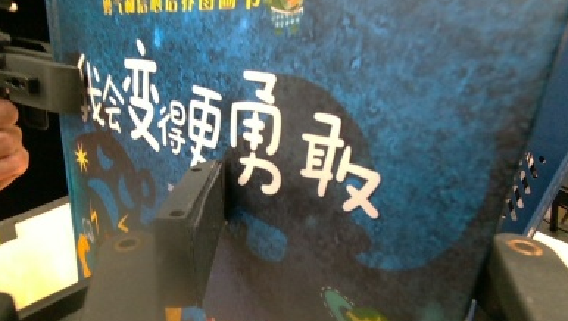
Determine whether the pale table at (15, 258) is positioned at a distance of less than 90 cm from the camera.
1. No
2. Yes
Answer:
2.
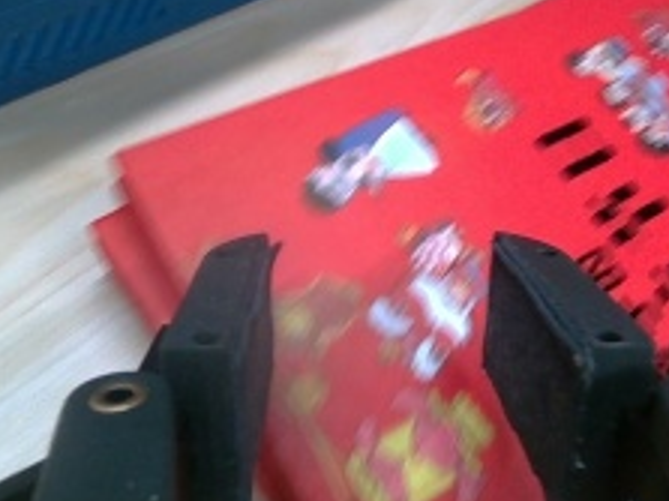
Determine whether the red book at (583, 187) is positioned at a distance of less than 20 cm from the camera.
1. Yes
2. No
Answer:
1.
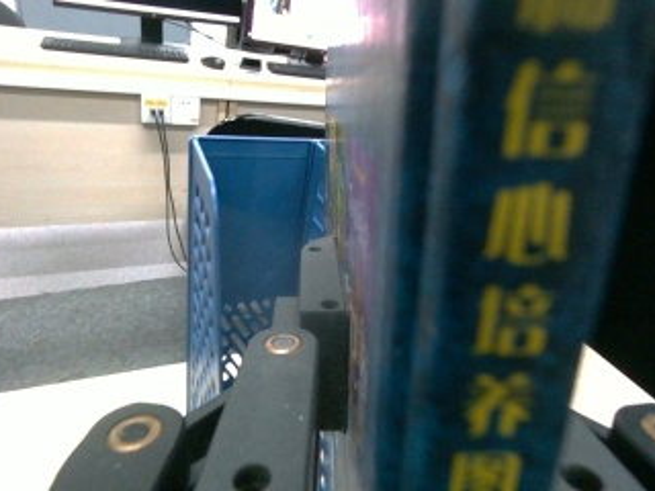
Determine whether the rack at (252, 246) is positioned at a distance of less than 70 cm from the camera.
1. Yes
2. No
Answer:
1.
